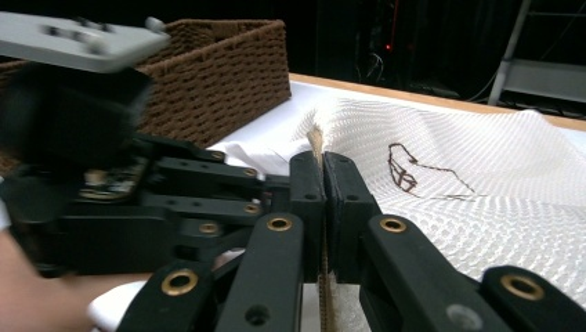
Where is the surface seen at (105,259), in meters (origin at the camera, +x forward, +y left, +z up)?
(0.118, 0.074, -0.037)

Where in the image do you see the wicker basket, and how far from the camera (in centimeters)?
(221, 76), 39.1 centimeters

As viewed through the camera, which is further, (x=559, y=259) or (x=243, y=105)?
(x=243, y=105)

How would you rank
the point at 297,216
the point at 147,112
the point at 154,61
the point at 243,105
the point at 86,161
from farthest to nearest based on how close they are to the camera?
the point at 154,61, the point at 243,105, the point at 147,112, the point at 86,161, the point at 297,216

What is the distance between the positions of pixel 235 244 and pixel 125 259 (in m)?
0.044

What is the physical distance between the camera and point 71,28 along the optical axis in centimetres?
10.1

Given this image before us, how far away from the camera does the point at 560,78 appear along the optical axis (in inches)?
50.09

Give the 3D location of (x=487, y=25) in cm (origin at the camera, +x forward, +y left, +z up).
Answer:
(146.9, -96.0, 69.0)

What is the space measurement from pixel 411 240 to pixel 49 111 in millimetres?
115

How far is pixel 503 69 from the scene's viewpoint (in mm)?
1365

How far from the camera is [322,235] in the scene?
0.083m

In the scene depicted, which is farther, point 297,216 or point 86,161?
point 86,161

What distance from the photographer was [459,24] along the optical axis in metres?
1.612

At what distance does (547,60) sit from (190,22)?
1.509 meters

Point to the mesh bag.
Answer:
(484,199)

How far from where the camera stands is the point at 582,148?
33.5 centimetres

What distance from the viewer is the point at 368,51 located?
1.862 meters

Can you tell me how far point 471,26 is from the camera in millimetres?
1551

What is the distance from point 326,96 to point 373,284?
0.470 meters
